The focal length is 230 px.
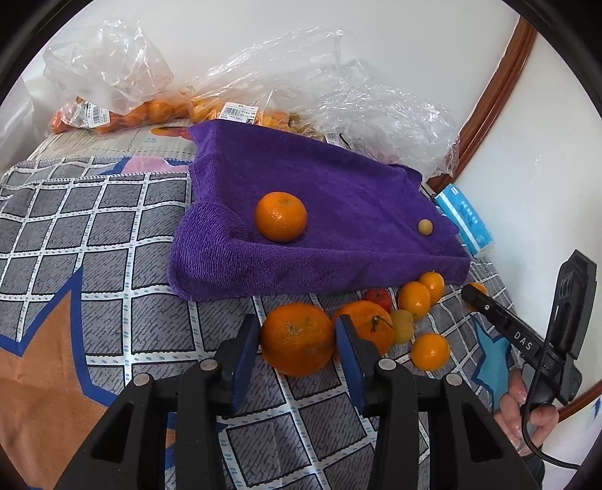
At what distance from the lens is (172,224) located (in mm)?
146

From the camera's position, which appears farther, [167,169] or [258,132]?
[258,132]

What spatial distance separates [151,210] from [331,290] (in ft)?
0.493

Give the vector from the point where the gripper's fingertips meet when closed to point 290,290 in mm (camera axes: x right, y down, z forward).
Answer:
(-4, -15, 25)

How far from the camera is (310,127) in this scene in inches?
12.31

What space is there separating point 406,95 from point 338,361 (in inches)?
15.03

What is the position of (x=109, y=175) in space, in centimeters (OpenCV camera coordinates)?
(-17.8, -8.2, 15.3)

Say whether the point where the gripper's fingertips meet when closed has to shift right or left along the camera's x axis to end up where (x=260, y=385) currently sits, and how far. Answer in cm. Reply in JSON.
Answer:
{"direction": "left", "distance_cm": 2.0}

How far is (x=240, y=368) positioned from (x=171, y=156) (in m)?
0.230

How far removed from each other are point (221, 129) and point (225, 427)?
0.257 meters

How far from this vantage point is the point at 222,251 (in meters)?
0.114

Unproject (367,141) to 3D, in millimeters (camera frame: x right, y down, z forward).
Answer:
(119, -205, 346)

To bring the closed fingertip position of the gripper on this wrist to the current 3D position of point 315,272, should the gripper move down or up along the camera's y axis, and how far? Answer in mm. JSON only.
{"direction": "up", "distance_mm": 28}

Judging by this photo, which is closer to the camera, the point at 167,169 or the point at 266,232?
the point at 266,232

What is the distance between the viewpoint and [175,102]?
10.08 inches

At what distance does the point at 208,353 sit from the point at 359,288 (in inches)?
4.76

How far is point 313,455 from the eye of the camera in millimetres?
90

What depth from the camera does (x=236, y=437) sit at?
0.086 m

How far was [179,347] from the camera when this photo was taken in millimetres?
104

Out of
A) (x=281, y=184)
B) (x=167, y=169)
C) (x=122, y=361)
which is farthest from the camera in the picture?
(x=281, y=184)

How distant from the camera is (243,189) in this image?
20.4 centimetres

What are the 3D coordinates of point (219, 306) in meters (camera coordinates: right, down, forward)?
(-0.046, 0.027, 0.132)

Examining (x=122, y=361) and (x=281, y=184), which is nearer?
(x=122, y=361)

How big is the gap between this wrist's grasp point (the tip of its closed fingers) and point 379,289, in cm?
8.1

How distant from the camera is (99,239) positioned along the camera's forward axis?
118mm

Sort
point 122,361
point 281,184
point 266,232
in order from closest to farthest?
1. point 122,361
2. point 266,232
3. point 281,184
